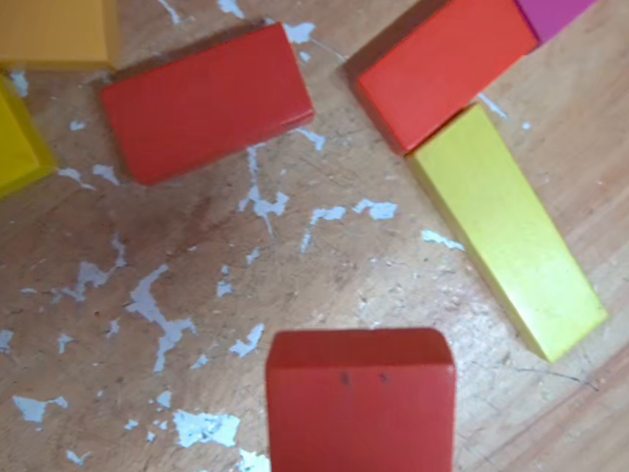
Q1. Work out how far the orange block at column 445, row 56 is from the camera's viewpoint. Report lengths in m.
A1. 0.165 m

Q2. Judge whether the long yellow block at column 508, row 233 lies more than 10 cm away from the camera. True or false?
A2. true

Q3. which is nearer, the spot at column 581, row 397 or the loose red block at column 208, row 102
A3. the loose red block at column 208, row 102

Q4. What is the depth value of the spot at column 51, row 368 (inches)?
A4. 6.9 in

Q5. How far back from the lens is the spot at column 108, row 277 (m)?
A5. 0.174 m

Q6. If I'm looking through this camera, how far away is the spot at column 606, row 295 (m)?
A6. 0.186 m

